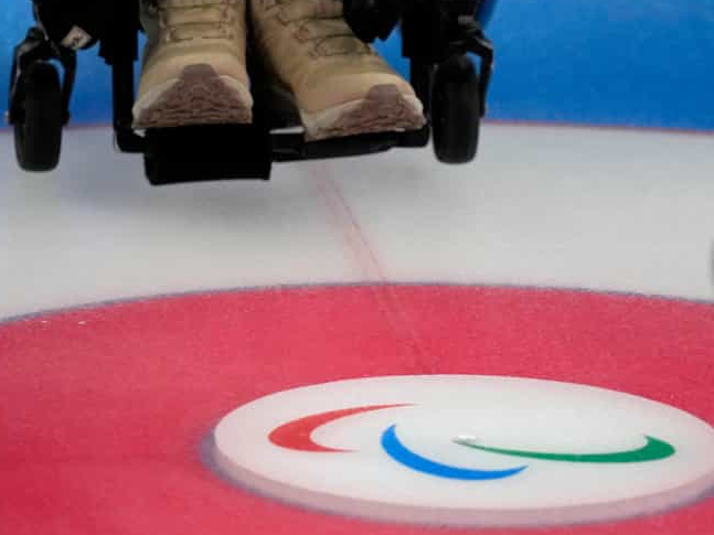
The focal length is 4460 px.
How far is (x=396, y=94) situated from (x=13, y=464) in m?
1.92

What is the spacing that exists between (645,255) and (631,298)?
0.53m

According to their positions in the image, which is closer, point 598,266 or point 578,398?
point 578,398

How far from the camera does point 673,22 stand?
12.2 metres

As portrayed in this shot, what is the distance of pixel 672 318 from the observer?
700cm

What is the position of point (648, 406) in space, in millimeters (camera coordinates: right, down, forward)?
(399, 191, 6115)

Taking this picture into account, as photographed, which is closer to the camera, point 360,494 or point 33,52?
point 360,494

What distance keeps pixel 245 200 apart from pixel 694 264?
1060 mm

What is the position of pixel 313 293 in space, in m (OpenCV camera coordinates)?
(-0.07, 0.04, 7.16)

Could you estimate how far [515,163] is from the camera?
9008 millimetres

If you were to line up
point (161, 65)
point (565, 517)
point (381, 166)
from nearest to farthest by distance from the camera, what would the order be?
1. point (565, 517)
2. point (161, 65)
3. point (381, 166)

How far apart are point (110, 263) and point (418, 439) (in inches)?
71.5

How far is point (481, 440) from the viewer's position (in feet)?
19.1

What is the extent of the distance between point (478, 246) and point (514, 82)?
9.36ft

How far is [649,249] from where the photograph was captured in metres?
7.81

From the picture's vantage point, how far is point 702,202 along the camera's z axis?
8.49m

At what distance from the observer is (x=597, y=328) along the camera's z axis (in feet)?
22.6

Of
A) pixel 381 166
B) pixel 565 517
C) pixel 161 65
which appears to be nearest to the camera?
pixel 565 517

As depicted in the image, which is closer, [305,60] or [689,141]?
[305,60]

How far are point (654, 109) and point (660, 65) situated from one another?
3.25 feet

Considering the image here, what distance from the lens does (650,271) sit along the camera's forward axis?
7544mm

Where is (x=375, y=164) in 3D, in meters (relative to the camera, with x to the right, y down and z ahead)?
(0.04, -0.20, 8.89)

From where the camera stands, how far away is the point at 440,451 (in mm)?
5716
